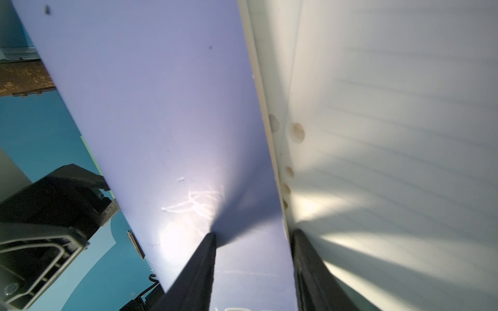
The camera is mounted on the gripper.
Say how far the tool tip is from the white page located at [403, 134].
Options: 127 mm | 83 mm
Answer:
83 mm
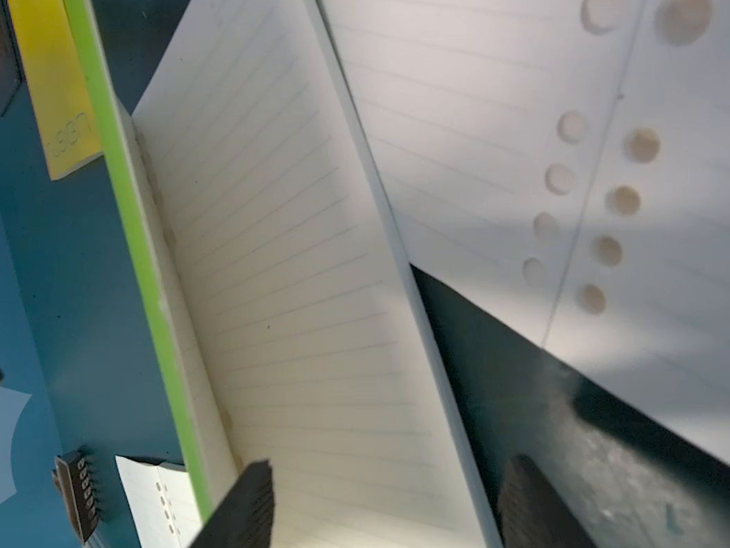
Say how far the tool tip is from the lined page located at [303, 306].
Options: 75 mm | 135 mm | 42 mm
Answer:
75 mm
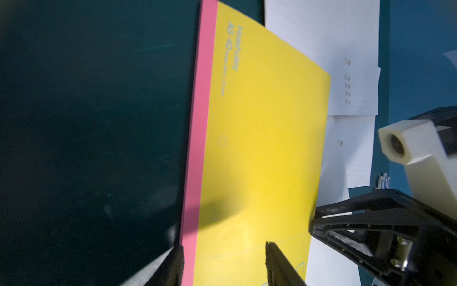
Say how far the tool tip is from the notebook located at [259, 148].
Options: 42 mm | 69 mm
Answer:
69 mm
